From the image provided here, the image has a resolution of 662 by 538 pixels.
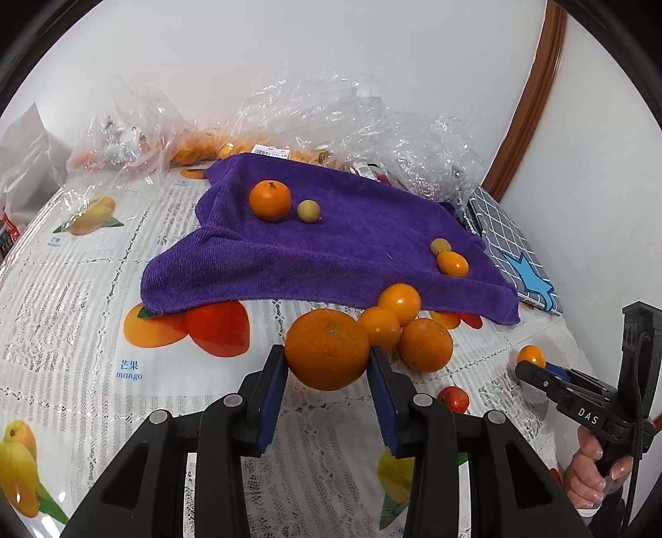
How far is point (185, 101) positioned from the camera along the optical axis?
306 millimetres

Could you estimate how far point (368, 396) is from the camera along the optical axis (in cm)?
14.6

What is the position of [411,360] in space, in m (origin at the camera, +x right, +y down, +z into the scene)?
(0.058, 0.051, 0.163)

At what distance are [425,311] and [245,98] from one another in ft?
1.411

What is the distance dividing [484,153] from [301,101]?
0.541 m

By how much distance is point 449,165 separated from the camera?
0.381 meters

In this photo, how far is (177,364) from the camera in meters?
0.119

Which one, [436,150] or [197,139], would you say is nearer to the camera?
[197,139]

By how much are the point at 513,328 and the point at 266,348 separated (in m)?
0.296

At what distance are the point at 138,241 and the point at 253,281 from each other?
0.383 feet

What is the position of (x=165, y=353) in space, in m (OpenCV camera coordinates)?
(-0.091, 0.038, 0.120)

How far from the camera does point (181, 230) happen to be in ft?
0.653

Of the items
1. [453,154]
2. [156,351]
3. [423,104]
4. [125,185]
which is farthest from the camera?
[423,104]

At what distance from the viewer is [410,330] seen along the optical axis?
0.555 feet

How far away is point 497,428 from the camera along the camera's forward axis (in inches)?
2.26

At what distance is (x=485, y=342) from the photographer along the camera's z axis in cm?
22.2

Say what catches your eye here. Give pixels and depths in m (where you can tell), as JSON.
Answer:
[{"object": "small red fruit", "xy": [453, 399], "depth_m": 0.140}, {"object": "kumquat", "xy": [452, 263], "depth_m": 0.261}, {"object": "brownish longan", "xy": [308, 211], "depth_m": 0.248}, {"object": "purple towel", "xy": [331, 248]}]

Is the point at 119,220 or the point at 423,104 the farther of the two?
the point at 423,104
